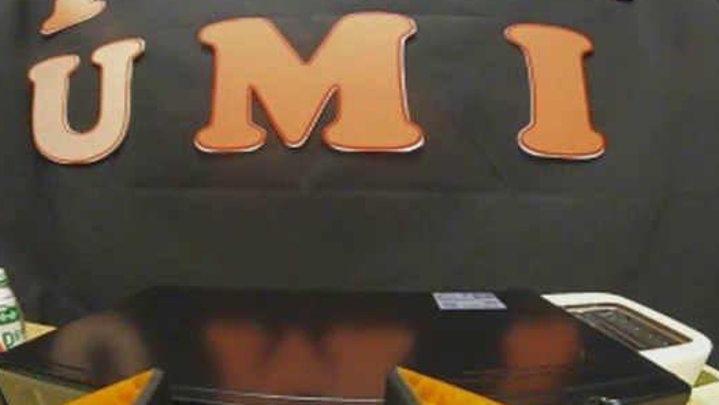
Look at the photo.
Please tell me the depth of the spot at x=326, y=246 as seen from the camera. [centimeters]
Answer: 66.4cm
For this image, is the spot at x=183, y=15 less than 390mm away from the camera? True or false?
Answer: false
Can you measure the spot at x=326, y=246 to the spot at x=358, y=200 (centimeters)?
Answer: 9.5cm
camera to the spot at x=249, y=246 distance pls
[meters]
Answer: 0.670m
